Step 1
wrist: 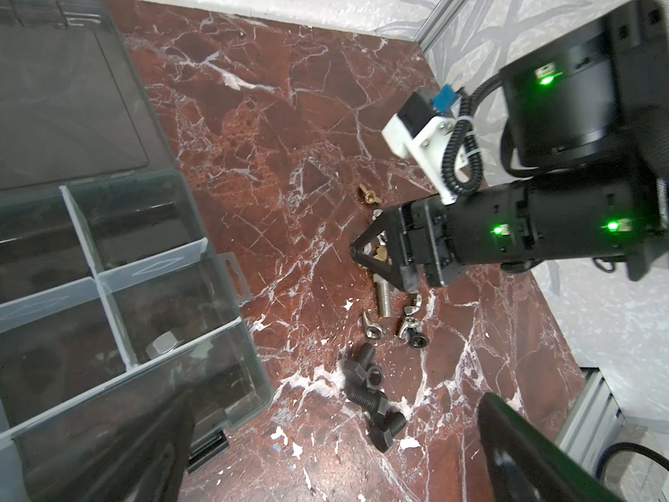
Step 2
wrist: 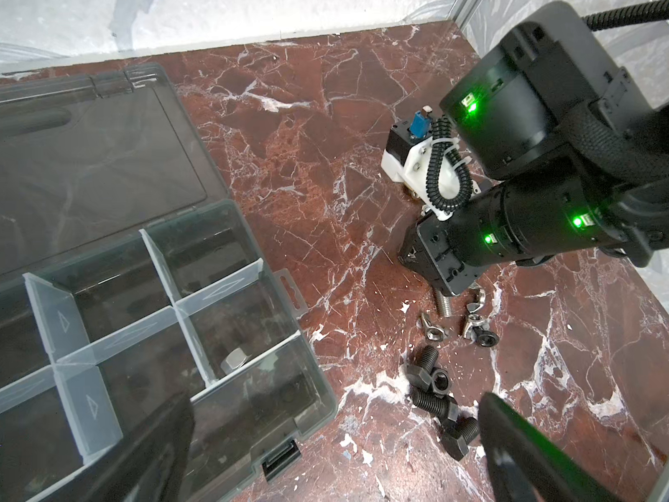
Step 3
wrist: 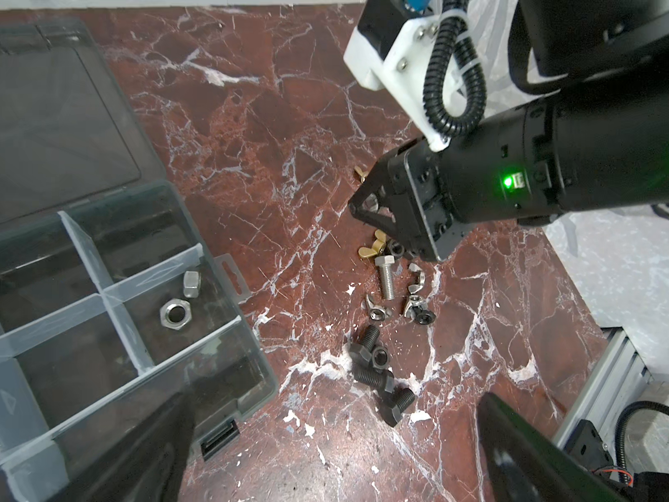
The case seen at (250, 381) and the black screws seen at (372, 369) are one hundred twenty-seven millimetres apart.
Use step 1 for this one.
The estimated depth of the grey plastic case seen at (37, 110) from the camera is two hundred forty-six millimetres.
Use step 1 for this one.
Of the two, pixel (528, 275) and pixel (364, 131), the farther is pixel (528, 275).
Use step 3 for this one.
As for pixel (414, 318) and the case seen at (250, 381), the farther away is pixel (414, 318).
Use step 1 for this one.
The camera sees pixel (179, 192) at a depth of two hundred fifty-four millimetres.
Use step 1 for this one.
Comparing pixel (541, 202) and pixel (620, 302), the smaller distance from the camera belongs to pixel (541, 202).
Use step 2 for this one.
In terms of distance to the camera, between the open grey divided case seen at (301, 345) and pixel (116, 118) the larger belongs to pixel (116, 118).
